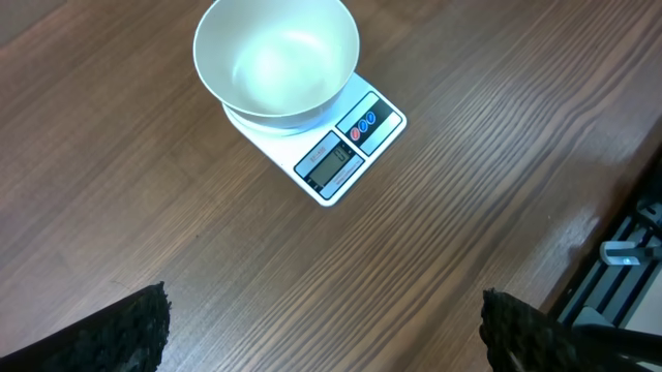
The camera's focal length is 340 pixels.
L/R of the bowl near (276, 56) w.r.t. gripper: left
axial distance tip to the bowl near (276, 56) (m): 0.359
